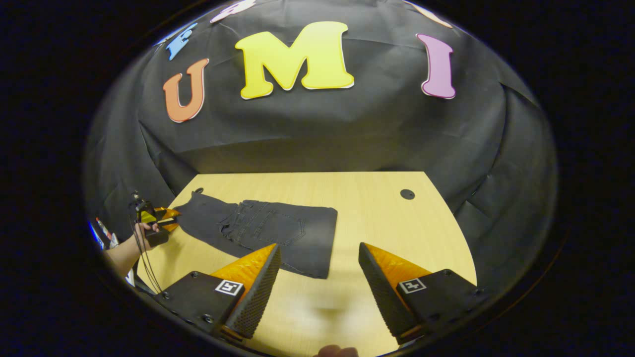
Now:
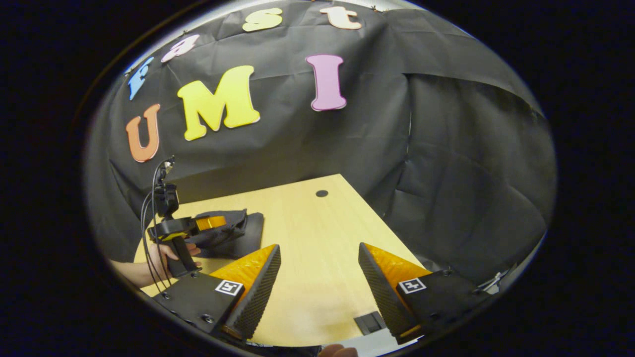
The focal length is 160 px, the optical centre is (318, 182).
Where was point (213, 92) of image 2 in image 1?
[288, 44]
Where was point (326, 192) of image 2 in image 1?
[412, 194]
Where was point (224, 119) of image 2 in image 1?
[302, 78]
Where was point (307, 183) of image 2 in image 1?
[390, 177]
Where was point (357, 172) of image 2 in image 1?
[443, 175]
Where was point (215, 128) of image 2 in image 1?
[287, 86]
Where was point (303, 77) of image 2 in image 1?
[413, 52]
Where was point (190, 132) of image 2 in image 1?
[250, 89]
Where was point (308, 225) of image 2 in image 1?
[393, 238]
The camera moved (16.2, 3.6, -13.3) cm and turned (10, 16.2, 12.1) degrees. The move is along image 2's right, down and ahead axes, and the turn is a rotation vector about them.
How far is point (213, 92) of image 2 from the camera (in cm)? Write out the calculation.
In image 1: (288, 44)
Lens distortion: too large to triangulate
Estimated depth ≈ 44.6 cm
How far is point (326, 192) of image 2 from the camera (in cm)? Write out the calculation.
In image 1: (412, 194)
Lens distortion: too large to triangulate
Estimated depth ≈ 68.2 cm
